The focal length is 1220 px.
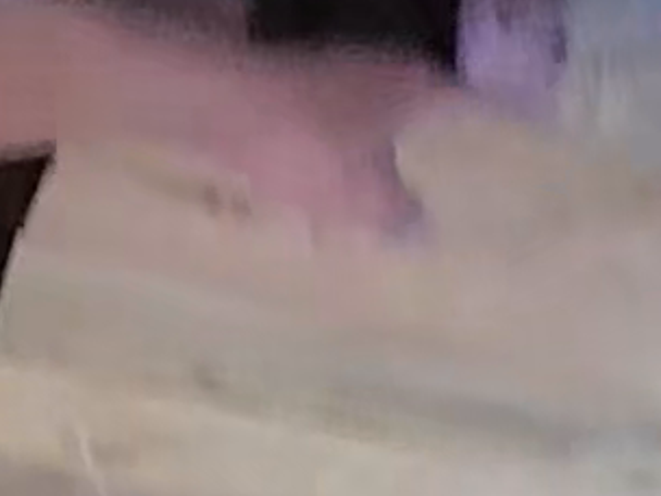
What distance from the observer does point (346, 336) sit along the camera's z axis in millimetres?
538

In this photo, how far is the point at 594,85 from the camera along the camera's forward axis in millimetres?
1039

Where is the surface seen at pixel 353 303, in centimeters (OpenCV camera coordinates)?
(1.0, 2.4, 53.6)

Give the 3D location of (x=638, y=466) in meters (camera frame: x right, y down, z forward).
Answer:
(0.135, 0.095, 0.538)

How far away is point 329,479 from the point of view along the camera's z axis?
21.15 inches

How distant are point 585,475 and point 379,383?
99 mm

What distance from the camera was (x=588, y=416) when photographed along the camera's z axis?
21.28 inches

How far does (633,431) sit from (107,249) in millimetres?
245

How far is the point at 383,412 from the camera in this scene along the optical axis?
1.765 feet

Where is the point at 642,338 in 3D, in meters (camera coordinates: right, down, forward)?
(0.139, 0.040, 0.543)

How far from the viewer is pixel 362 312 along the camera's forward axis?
536 millimetres

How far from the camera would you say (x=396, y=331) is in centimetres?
53.6

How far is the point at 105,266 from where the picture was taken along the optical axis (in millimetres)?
543

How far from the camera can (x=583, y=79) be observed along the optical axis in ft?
3.41

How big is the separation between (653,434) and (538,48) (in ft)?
1.86

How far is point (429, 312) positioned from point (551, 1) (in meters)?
0.57
